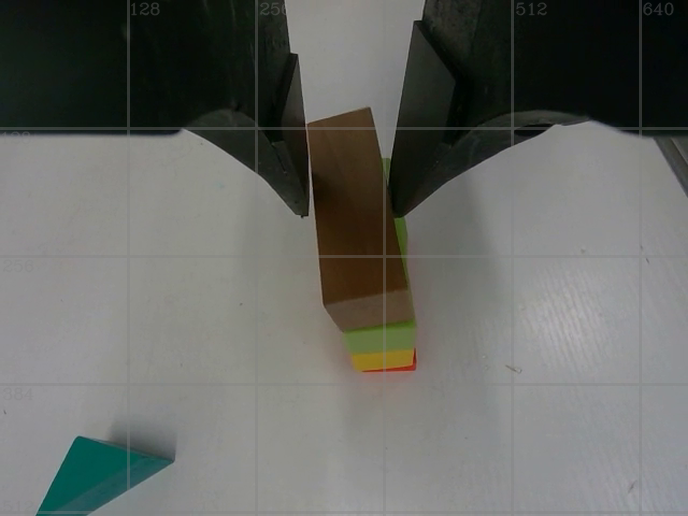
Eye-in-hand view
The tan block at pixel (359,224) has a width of 24 mm.
